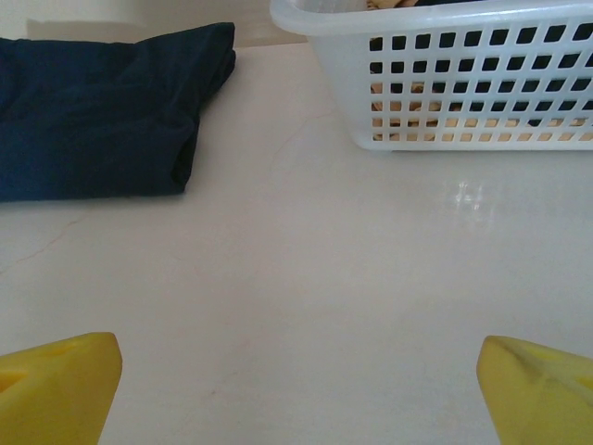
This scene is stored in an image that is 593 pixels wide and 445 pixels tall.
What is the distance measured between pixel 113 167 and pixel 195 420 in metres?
0.178

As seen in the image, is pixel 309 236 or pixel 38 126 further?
pixel 38 126

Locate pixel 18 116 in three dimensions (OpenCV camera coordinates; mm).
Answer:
(-254, -98, 331)

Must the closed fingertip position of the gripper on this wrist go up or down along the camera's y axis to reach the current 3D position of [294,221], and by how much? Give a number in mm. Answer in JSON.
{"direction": "up", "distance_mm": 35}

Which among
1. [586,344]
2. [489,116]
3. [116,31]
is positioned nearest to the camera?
[586,344]

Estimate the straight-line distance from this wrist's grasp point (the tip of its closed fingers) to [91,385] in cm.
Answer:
4.9

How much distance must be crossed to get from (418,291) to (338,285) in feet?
0.131

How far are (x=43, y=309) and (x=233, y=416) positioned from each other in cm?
13.8

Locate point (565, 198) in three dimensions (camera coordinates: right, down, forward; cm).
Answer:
(15.3, -1.3, 20.3)

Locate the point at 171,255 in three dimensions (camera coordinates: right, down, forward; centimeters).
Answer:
(-7.5, 2.0, 22.3)

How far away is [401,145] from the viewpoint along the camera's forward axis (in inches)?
9.07

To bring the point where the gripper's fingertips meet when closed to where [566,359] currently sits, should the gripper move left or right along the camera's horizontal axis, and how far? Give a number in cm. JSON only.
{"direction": "right", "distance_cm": 5.7}

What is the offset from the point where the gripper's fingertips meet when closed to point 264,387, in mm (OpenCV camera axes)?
(-15, 41, 70)

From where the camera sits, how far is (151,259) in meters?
0.224

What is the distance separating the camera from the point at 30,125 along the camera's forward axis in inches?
10.68

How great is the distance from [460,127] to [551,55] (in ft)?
0.185

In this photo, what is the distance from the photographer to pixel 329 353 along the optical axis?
16.9cm

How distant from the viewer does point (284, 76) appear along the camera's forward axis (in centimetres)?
34.3

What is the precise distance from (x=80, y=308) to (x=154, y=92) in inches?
7.20

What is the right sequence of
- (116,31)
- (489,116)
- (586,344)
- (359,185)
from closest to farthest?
1. (586,344)
2. (489,116)
3. (359,185)
4. (116,31)

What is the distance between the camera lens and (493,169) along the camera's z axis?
225mm

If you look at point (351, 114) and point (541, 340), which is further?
point (351, 114)

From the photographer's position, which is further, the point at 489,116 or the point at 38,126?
the point at 38,126

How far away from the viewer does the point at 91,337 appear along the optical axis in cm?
8.5

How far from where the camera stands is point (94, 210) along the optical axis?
0.858 ft

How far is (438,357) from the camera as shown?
16.0 cm

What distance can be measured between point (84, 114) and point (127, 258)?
0.454 ft
